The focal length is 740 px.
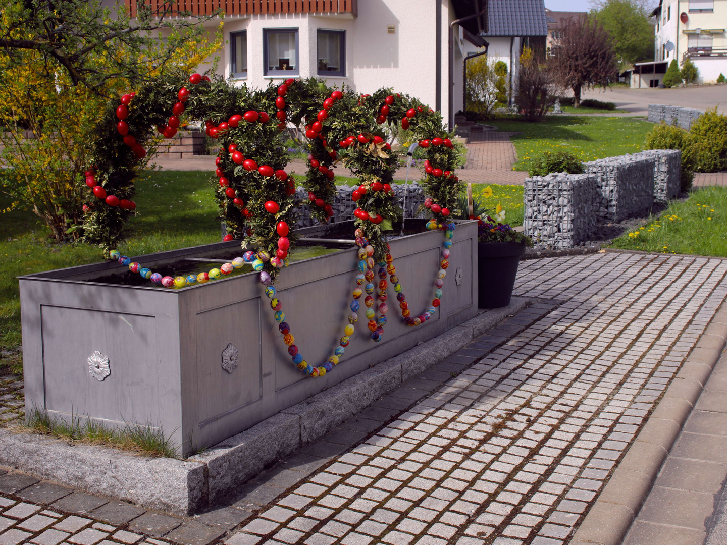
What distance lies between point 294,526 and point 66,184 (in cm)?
793

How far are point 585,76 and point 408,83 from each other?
2985 cm

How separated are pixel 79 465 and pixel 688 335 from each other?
540 cm

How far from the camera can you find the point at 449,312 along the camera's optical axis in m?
6.47

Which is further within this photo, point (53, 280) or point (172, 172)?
point (172, 172)

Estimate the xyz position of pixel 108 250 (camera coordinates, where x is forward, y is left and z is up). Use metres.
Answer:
(4.48, 1.54, 0.13)

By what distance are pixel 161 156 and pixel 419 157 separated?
652 inches

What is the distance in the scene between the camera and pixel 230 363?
13.2 feet

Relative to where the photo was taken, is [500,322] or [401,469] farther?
[500,322]

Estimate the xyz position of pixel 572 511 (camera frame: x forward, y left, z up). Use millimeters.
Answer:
(3698, -1056, -1206)

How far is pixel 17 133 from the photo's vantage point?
969cm

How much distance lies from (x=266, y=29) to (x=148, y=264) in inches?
723

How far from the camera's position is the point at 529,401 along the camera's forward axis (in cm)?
522

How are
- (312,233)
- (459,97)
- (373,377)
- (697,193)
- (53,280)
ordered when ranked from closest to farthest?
(53,280) < (373,377) < (312,233) < (697,193) < (459,97)

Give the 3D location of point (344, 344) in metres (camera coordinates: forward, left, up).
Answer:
(4.93, 0.13, -0.49)

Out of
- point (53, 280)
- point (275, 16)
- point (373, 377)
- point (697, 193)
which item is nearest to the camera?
point (53, 280)

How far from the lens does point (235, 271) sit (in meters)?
4.76

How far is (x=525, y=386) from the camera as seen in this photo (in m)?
5.52

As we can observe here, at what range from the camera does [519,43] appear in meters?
45.4

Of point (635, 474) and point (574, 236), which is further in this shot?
point (574, 236)

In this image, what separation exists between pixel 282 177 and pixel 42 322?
5.07ft

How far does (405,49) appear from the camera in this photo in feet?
71.9

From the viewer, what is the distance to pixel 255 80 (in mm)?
22009
